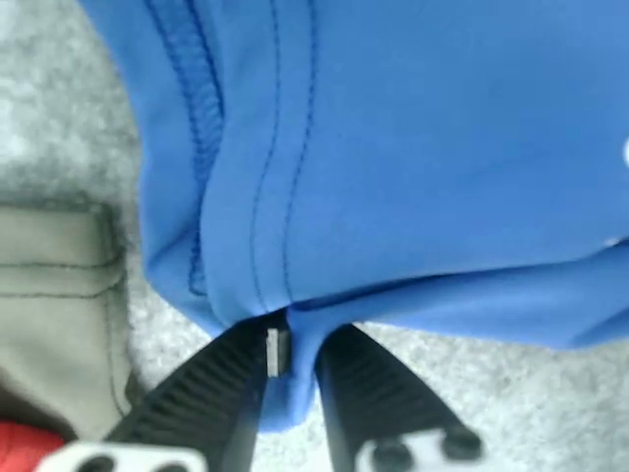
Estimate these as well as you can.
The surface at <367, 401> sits 3.6 inches from the camera.
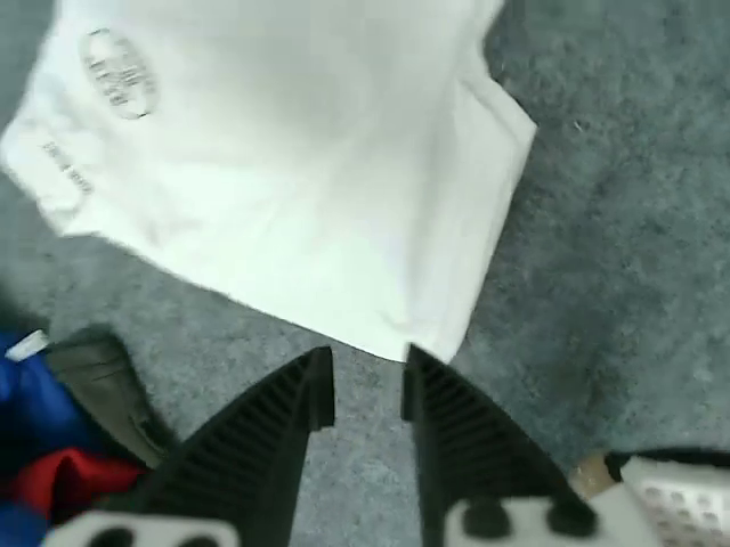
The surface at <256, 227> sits 8.9 inches from the camera.
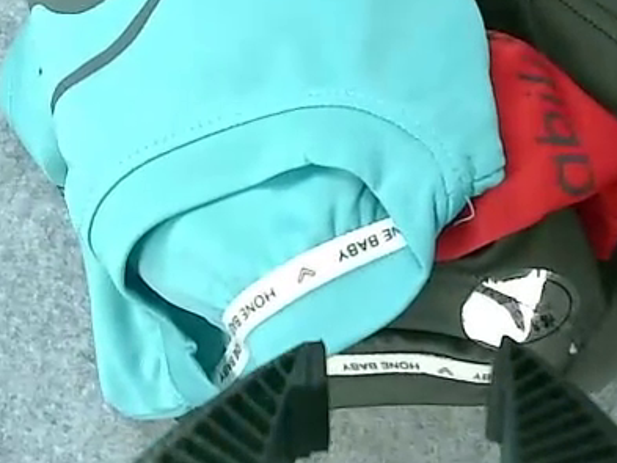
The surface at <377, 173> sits 7.3 inches from the camera.
